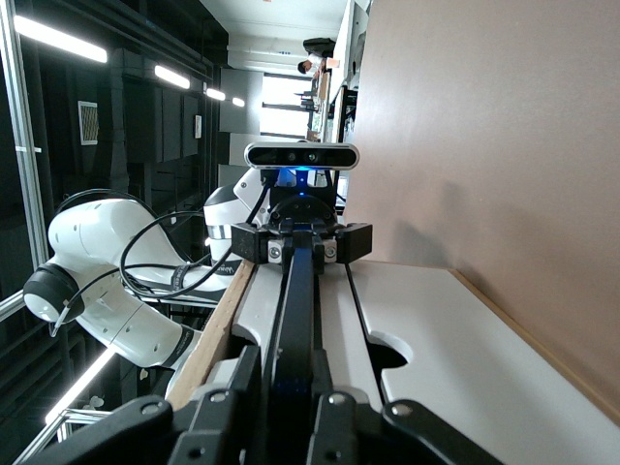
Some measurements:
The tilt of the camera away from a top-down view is 89 degrees.
